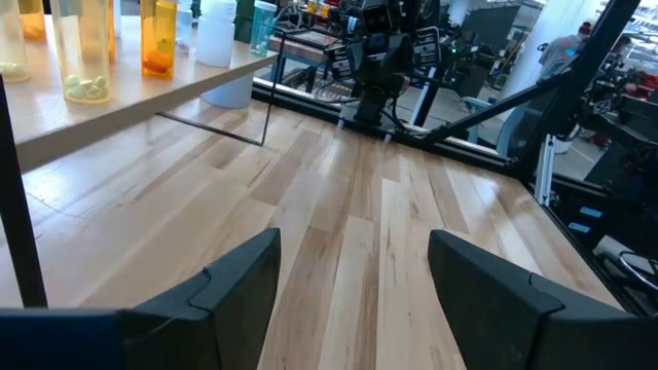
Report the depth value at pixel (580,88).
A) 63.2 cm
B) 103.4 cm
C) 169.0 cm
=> A
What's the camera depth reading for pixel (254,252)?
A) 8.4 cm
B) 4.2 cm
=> A
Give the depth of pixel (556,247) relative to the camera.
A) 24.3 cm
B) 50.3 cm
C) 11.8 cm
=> B
